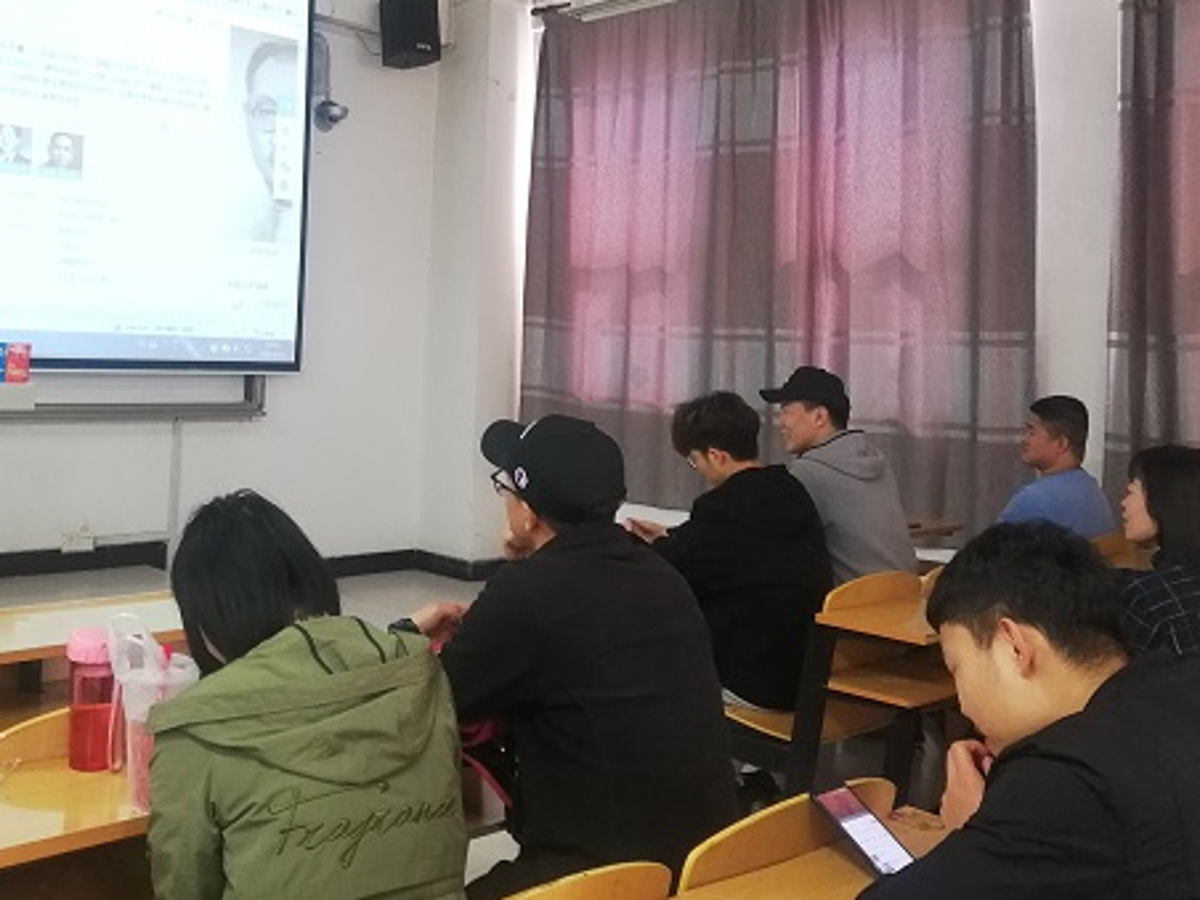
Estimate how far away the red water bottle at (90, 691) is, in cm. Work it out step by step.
Opposite edges: (90, 628), (92, 773)
Real span: about 19.5 cm
Span in pixels = sqrt((92 - 90)^2 + (773 - 628)^2) = 145 px
Focal length: about 1320 px
Distance = focal length * real span / span in pixels = 1320 * 19.5 / 145 = 177.5 cm
